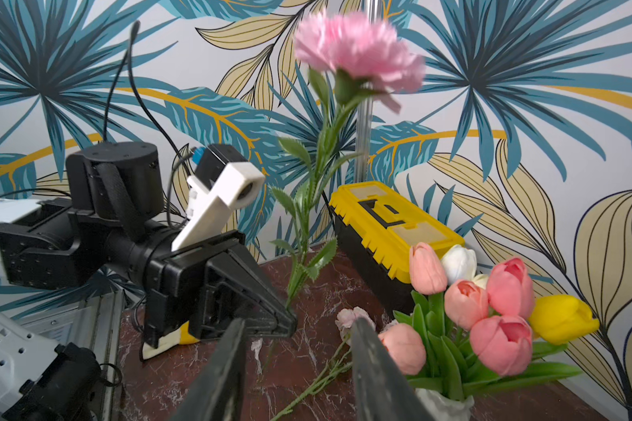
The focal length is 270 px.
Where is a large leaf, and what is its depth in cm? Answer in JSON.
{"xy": [609, 263], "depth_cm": 43.4}
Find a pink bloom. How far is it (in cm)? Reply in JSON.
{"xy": [500, 335], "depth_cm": 19.9}
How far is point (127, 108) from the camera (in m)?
0.570
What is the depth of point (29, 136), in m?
0.515
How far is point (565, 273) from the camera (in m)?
0.486
